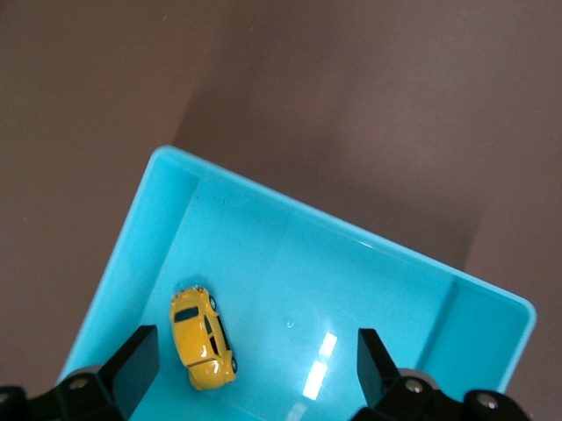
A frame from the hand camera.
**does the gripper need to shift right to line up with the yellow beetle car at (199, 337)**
no

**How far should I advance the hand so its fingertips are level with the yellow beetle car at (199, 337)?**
16 cm

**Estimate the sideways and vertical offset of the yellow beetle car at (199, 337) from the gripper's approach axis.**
7 cm left, then 8 cm down

